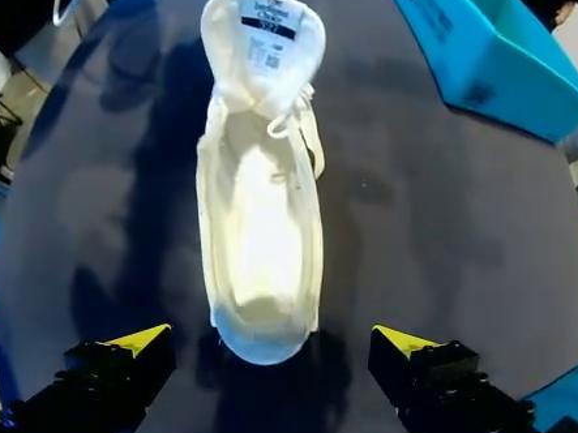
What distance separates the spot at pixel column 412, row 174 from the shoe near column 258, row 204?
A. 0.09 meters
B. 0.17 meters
B
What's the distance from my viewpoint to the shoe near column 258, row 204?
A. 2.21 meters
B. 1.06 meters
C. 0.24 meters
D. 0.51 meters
C
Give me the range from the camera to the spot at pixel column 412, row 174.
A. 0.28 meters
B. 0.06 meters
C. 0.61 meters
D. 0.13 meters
A
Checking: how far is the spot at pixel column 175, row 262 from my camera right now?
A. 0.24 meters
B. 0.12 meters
A
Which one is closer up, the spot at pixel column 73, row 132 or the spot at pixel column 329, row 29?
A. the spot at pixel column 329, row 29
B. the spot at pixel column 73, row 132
B
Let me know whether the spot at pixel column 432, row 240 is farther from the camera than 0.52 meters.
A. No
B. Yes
A
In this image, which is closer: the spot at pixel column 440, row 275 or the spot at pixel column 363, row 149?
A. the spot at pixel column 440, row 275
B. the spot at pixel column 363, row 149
A
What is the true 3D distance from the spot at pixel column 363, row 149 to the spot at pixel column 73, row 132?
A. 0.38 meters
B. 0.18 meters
A
